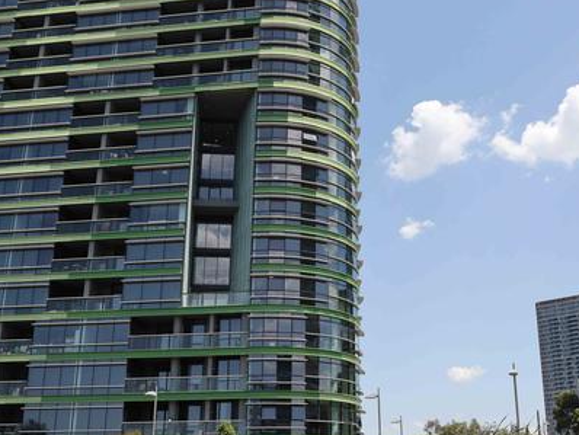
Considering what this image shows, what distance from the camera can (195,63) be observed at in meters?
74.1

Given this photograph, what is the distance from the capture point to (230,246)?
70904 mm

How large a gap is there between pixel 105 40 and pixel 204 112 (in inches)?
492

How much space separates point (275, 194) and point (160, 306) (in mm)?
14052

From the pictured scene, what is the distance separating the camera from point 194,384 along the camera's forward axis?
62924mm

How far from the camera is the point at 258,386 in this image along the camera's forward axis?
61.7 m

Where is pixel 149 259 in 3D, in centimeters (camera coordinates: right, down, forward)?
(-1243, 372, 6719)

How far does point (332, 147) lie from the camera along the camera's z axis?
7197cm

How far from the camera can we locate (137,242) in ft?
223

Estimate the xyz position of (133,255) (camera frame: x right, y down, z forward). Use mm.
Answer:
(-13968, 3361, 67770)

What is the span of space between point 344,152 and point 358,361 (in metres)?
20.1

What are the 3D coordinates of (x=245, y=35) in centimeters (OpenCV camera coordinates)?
(-438, -1798, 7415)

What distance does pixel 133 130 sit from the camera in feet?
237

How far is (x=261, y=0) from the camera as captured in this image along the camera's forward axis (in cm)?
7440

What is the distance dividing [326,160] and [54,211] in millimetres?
25949

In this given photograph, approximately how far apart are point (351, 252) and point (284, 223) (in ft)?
28.6

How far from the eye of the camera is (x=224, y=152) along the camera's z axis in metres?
76.0

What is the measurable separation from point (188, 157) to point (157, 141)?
3617 millimetres
